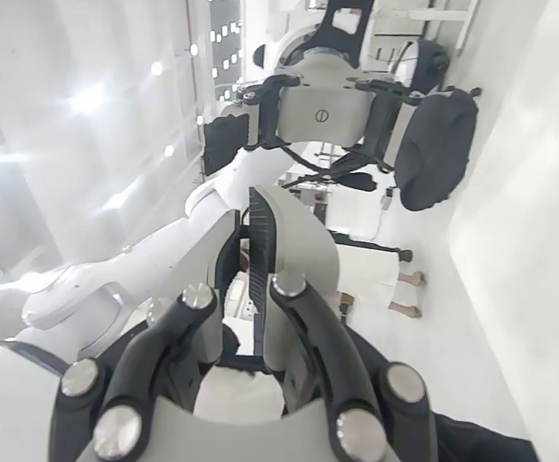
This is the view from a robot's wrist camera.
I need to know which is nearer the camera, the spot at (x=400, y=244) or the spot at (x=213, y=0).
spot at (x=400, y=244)
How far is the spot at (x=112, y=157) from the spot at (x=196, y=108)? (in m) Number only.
2.1
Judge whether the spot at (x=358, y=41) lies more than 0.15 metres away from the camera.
yes
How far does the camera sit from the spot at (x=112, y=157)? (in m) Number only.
4.3
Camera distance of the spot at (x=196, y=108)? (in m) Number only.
5.8
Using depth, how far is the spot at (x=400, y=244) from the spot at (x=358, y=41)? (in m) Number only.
3.2
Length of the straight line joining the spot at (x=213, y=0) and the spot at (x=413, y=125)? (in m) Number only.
6.6
